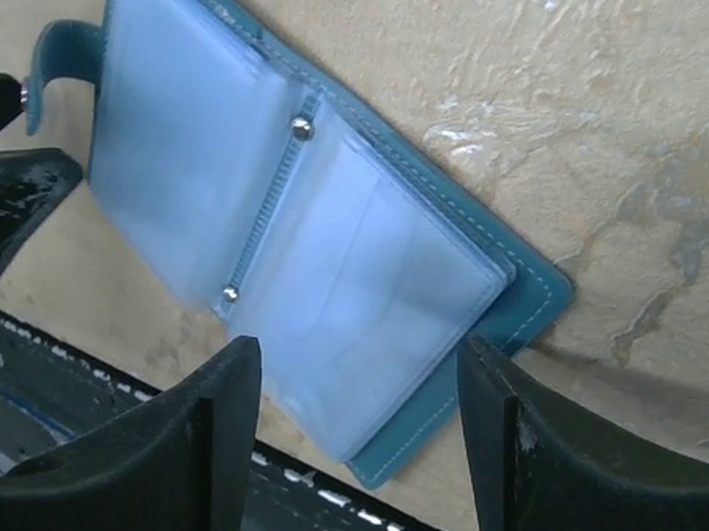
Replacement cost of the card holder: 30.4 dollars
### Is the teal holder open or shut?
The teal holder is lying open.

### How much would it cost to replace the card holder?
30.4 dollars

### nearer the camera? the point at (30, 292) or the point at (591, 41)
point at (591, 41)

### What distance is the pale pocket @ (377, 298) from the camera at (inches)? Digits only.
6.5

### From this vantage point, how far off is the point at (612, 204) (inches)? Digits only.
5.0

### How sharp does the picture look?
Somewhat soft and blurry

### Where along the depth axis is the point at (536, 55), counting from the camera (inches)? Digits only.
4.9

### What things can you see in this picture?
A teal card holder with clear sleeves, black gripper fingers, a mottled tan surface

